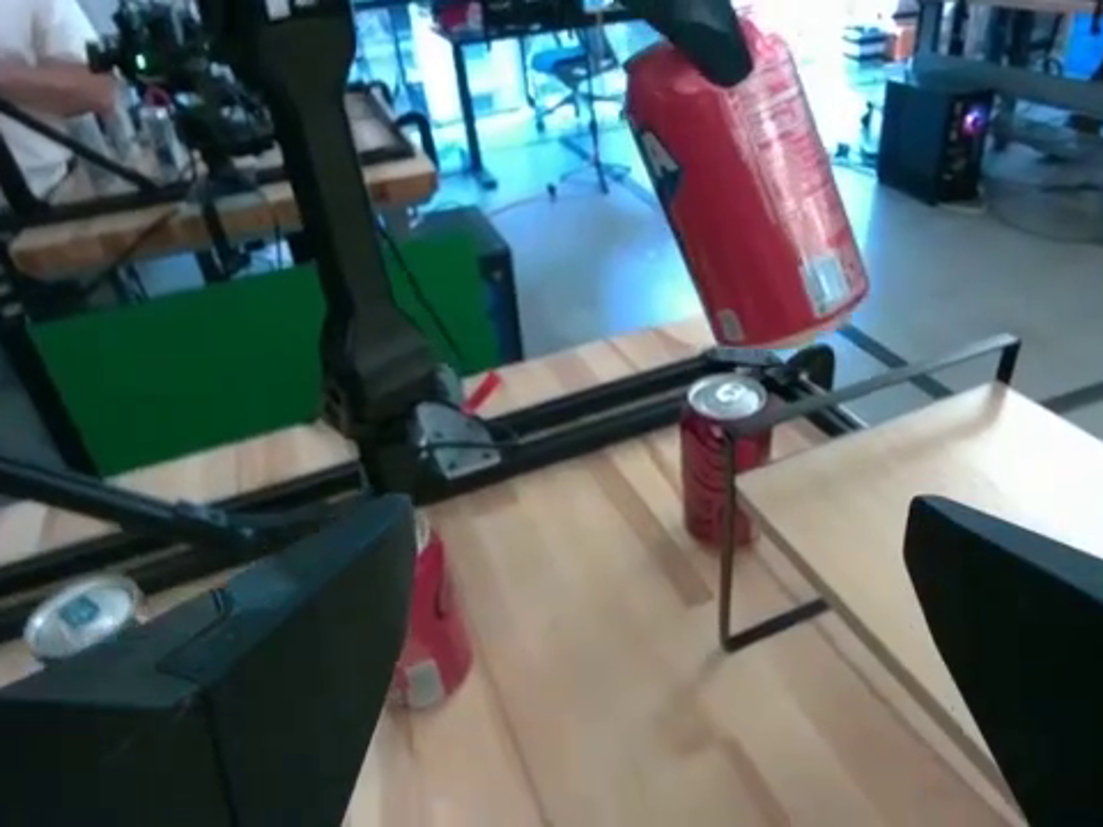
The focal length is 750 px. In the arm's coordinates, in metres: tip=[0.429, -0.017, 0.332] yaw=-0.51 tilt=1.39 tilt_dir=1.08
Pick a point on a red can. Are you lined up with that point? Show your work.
Red can: pixel (722, 400)
Spot straight below the gripper: below the image
Gap right in the image ≈ 0.044 m
Gap up in the image ≈ 0.365 m
Image right, in the arm's axes = (cos(yaw), sin(yaw)) = (cos(-0.51), sin(-0.51)) = (0.873, -0.488)
Image up, in the arm's axes = (-sin(yaw), cos(yaw)) = (0.488, 0.873)
Move = gap right · image right + gap up · image up = 0.044 · (0.873, -0.488) + 0.365 · (0.488, 0.873) = (0.217, 0.297) m
Target = tip + move = (0.429, -0.017) + (0.217, 0.297) = (0.646, 0.280) m
Length of the move = √(0.217² + 0.297²) = 0.368 m
Lined up (within 0.02 m)? 0.368 ≥ 0.02, so no
